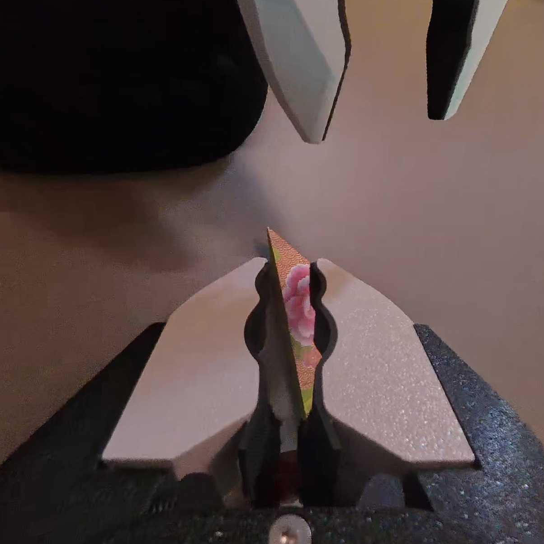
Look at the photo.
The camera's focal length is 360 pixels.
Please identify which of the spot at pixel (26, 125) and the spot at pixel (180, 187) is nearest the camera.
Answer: The spot at pixel (26, 125).
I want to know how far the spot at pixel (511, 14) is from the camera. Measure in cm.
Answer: 27.3 cm.
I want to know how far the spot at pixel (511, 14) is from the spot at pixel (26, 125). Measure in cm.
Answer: 33.7 cm.
